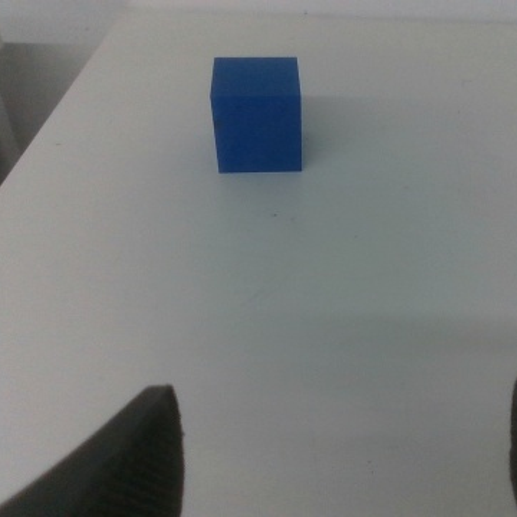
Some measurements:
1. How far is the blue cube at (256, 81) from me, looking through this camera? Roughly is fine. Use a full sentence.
Relative to the camera, the blue cube at (256, 81) sits at a depth of 15 in.
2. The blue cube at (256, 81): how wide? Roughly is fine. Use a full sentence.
From the image, the width of the blue cube at (256, 81) is estimated at 2 in.
